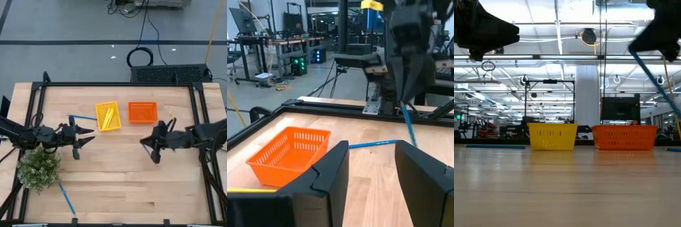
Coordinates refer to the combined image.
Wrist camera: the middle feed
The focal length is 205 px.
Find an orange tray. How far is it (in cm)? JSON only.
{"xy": [287, 152], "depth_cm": 47.5}
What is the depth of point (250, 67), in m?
4.857
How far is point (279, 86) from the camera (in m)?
3.915
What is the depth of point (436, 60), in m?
0.319
